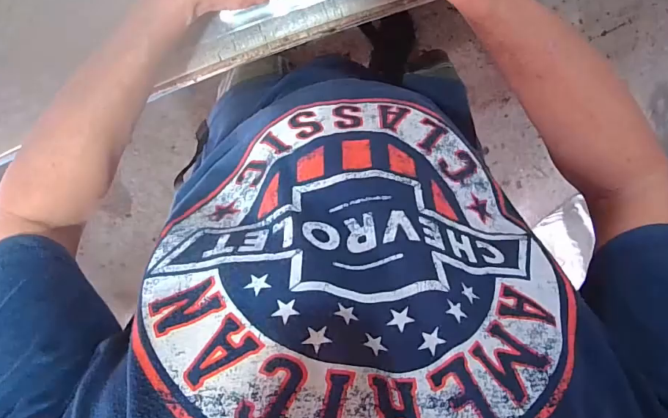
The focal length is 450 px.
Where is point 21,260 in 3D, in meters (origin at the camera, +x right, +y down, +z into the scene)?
(-0.198, 0.043, 0.240)

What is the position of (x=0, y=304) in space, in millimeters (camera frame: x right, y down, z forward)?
(-195, 69, 214)

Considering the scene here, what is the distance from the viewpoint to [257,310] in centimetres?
20.3

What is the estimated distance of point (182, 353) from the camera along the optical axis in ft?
0.624

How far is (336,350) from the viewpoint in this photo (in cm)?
18.7

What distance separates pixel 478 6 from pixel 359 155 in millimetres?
139

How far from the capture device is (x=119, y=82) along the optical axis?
0.294 metres

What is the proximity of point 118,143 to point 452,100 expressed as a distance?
377mm

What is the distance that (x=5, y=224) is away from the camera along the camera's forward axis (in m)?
0.261

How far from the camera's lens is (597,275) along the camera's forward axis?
26.8 centimetres

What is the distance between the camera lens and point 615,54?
1.234 m

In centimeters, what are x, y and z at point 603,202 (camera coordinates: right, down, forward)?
(20.0, 0.4, 29.4)

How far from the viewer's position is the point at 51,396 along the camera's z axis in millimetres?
192

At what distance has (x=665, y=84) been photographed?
1235 millimetres
